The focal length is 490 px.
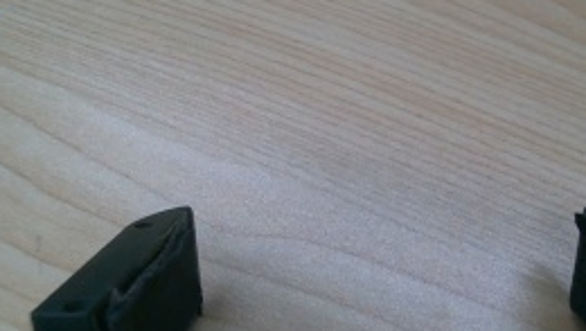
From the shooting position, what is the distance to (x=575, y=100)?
12.3 centimetres

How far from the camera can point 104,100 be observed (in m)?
0.14

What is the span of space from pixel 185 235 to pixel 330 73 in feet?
0.23

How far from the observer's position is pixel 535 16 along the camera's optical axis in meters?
0.14

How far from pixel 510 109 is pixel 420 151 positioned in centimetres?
2.8

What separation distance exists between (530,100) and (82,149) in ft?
0.38

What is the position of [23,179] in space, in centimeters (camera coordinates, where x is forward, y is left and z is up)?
(12.4, 6.4, -0.4)

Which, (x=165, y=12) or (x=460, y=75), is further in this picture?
(x=165, y=12)

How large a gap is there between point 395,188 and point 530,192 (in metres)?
0.03

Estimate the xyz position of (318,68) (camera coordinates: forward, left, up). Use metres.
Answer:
(0.136, -0.007, 0.026)

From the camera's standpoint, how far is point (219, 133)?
127 millimetres

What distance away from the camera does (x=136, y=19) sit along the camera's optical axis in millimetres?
153

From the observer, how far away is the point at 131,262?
0.07 meters

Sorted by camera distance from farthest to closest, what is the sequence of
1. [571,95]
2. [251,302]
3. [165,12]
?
[165,12] → [571,95] → [251,302]

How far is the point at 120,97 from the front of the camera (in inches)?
5.36

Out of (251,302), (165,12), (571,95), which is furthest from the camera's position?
(165,12)

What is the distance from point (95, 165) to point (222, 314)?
0.05m

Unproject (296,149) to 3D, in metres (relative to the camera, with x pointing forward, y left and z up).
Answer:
(0.122, -0.001, 0.004)

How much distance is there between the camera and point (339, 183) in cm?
11.6

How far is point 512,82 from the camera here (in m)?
0.13

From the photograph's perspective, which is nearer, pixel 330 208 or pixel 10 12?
pixel 330 208

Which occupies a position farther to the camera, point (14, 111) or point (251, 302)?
point (14, 111)

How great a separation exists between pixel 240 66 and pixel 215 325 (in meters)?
0.07
